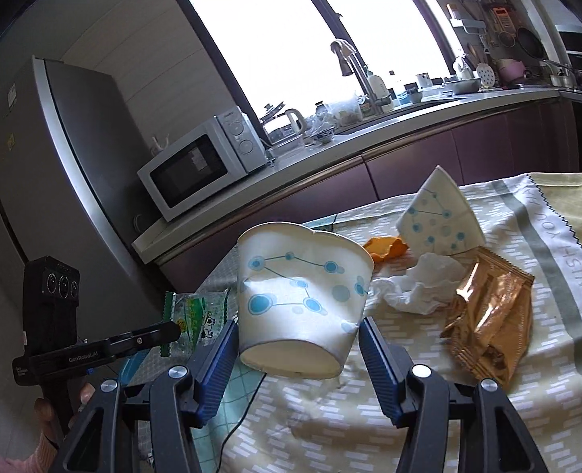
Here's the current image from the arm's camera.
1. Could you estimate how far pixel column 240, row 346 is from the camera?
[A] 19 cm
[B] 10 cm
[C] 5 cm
B
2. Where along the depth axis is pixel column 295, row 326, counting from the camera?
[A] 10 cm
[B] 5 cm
A
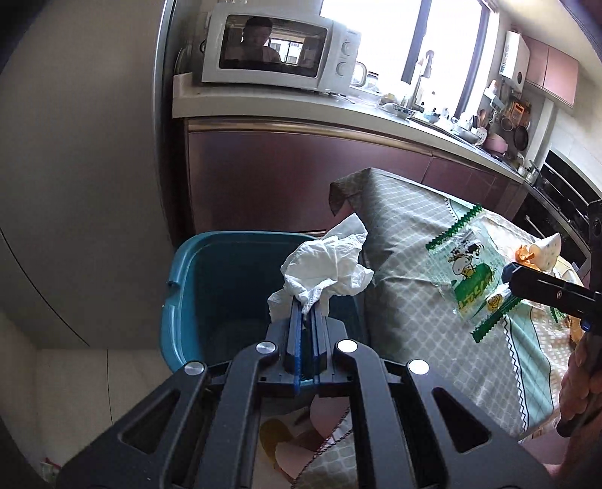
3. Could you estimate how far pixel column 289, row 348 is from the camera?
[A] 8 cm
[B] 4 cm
A
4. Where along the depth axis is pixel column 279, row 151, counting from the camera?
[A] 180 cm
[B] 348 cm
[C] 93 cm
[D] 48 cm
D
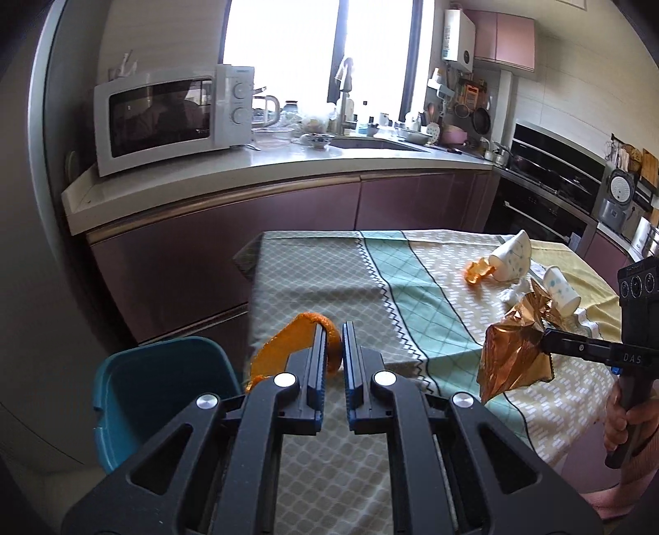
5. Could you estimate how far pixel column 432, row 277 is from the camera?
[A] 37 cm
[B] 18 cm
A
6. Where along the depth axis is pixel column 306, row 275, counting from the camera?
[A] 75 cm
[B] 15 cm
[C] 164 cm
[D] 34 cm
D
